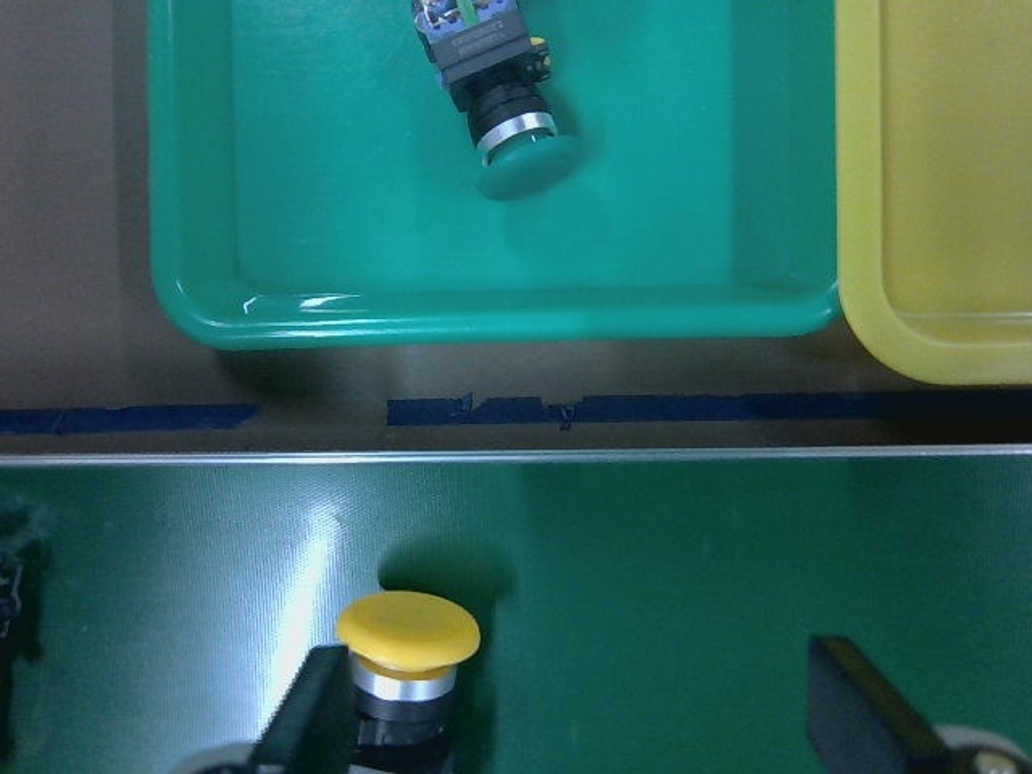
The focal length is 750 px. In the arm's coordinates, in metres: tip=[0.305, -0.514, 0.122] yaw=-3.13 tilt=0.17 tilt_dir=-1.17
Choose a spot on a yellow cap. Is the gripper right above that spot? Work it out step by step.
Yellow cap: pixel (399, 629)
Spot straight below the gripper: (574, 597)
Offset right in the picture: about -0.047 m
Offset up in the picture: about -0.004 m
Picture right, in the arm's axes = (cos(yaw), sin(yaw)) = (cos(-3.13), sin(-3.13)) = (-1.000, -0.012)
Picture up, in the arm's axes = (-sin(yaw), cos(yaw)) = (0.012, -1.000)
Move = offset right * picture right + offset up * picture up = -0.047 * (-1.000, -0.012) + (-0.004) * (0.012, -1.000) = (0.047, 0.005) m
Target = tip + move = (0.305, -0.514) + (0.047, 0.005) = (0.352, -0.509) m
Length of the move = sqrt(0.047^2 + 0.005^2) = 0.047 m
Lined up (within 0.02 m)? 0.047 >= 0.02, so no
